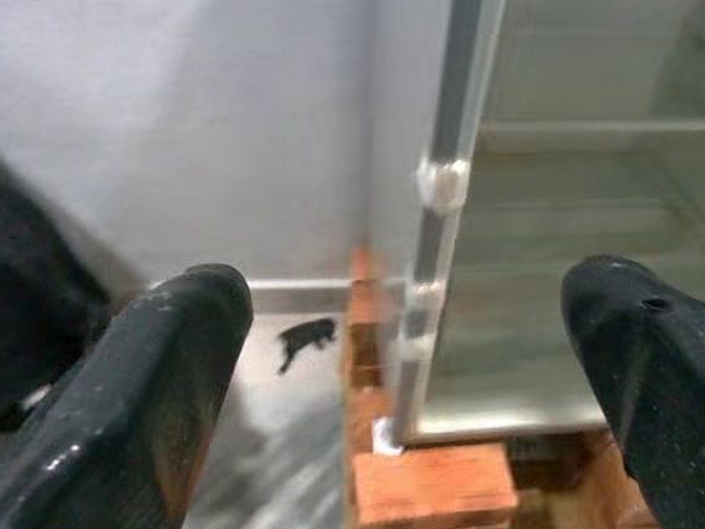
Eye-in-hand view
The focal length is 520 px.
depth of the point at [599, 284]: 87 millimetres
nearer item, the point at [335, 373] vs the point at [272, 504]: the point at [272, 504]
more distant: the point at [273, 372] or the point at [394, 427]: the point at [273, 372]
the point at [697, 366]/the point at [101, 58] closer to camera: the point at [697, 366]
